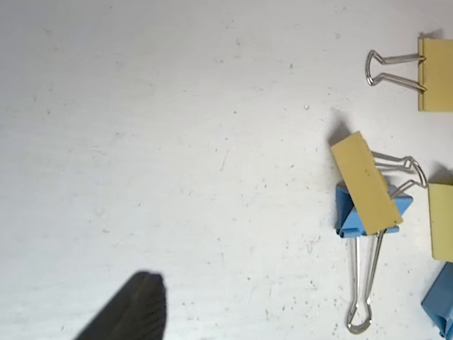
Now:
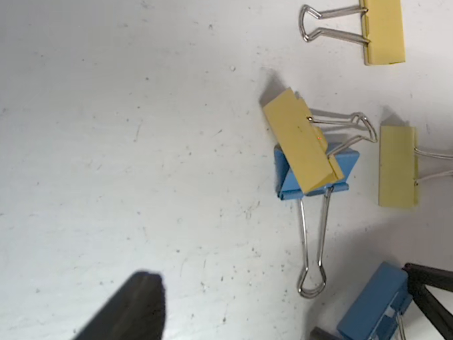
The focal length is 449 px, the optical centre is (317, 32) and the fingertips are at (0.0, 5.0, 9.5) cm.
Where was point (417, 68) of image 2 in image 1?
out of view
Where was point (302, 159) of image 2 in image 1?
[368, 203]
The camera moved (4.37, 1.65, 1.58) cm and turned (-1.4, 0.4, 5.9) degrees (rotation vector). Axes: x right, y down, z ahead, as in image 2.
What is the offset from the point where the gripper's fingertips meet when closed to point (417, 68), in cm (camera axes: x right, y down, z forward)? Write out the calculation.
In image 1: out of view, so can't triangulate
Estimated depth ≈ 35.2 cm
Right of the camera = (x − centre x) × depth ÷ focal length = (417 − 317) × 35.2 ÷ 449 = 7.8 cm
Down from the camera = (y − centre y) × depth ÷ focal length = (68 − 32) × 35.2 ÷ 449 = 2.8 cm
From the fingertips = (right, down, depth) − fingertips = (7.8, 2.8, 35.2) − (0.0, 5.0, 9.5) = (7.8, -2.2, 25.7) cm
Between the fingers? no
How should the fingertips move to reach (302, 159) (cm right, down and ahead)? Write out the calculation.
In image 1: (368, 203)
Lens distortion: small
With the camera's turn undone = (368, 203) rotated by (1.4, -0.4, -5.9) degrees = (381, 185)
Shift in x = 381 − 302 = 79 px
Pixels from centre = 381 − 317 = 64 px
Depth = (focal length × move right − pixels from centre × move ahead) ÷ shift = (449 × 4.37 − 64 × 1.58) ÷ 79 = (1962.13 − 101.12) ÷ 79 = 1861.01 ÷ 79 = 23.6 cm
Right of the camera ≈ -0.8 cm
Down from the camera ≈ 6.2 cm
From the fingertips = (right, down, depth) − fingertips = (-0.8, 6.2, 23.6) − (0.0, 5.0, 9.5) = (-0.8, 1.2, 14.1) cm
Between the fingers? no
